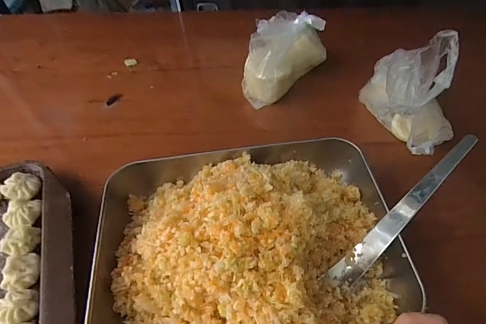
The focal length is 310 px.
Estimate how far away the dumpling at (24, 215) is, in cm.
30.8
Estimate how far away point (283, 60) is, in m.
0.399
